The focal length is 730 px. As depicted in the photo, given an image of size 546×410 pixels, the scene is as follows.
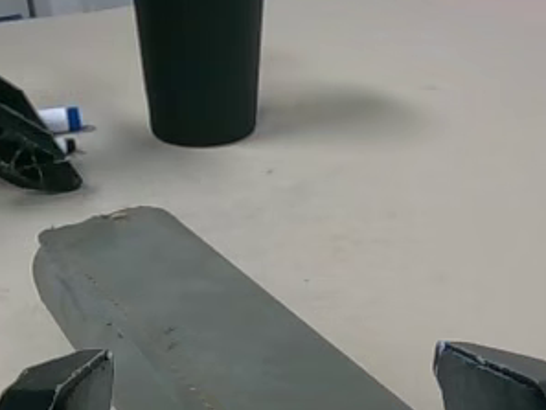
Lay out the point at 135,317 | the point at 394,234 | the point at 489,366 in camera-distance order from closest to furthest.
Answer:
the point at 489,366 < the point at 135,317 < the point at 394,234

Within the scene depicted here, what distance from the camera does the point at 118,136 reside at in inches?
16.22

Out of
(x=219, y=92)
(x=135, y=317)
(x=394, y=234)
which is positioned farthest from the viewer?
(x=219, y=92)

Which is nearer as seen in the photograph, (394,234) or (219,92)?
(394,234)

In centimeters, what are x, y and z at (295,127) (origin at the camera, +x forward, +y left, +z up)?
(42.1, -1.1, 4.2)

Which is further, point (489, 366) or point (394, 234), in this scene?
point (394, 234)

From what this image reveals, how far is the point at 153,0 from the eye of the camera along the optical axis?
36.1cm

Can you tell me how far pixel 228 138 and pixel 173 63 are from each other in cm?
5.0

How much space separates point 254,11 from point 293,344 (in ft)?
0.755

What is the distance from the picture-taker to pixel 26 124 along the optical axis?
33.2 centimetres

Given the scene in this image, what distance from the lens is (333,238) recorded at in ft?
0.980

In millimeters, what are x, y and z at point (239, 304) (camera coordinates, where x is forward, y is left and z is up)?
(203, 9, -28)

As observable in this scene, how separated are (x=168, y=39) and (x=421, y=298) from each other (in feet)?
0.620

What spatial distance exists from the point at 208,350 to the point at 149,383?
0.017 metres

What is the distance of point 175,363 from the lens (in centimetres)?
17.5

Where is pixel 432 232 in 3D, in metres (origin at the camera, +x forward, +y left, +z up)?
(0.304, -0.064, -0.012)

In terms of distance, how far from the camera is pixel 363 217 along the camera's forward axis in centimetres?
31.6

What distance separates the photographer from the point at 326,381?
0.559ft

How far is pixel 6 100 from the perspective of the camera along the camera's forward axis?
1.091 ft

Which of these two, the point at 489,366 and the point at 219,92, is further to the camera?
the point at 219,92

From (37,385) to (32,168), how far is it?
0.274 m

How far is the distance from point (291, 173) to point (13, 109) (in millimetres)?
135

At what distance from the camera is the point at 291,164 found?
1.224 feet
